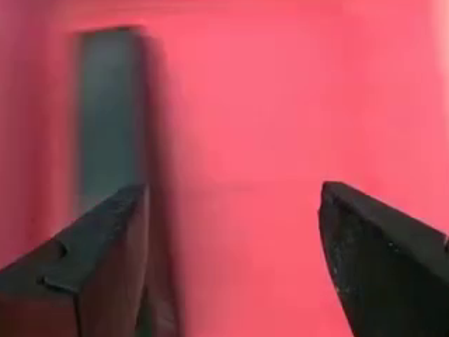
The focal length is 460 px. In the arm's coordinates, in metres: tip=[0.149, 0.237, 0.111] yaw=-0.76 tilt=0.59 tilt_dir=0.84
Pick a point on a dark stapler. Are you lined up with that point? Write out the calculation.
Dark stapler: pixel (111, 125)
Going straight down, the gripper lands at: (216, 212)
Error right in the picture ≈ -0.044 m
Error up in the picture ≈ 0.033 m
Picture right, in the arm's axes = (cos(yaw), sin(yaw)) = (cos(-0.76), sin(-0.76)) = (0.725, -0.689)
Picture up, in the arm's axes = (-sin(yaw), cos(yaw)) = (0.689, 0.725)
Move = error right × picture right + error up × picture up = -0.044 × (0.725, -0.689) + 0.033 × (0.689, 0.725) = (-0.009, 0.054) m
Goal = tip + move = (0.149, 0.237) + (-0.009, 0.054) = (0.140, 0.291) m
Length of the move = √((-0.009)² + 0.054²) = 0.055 m
Lined up (within 0.02 m)? 0.055 ≥ 0.02, so no
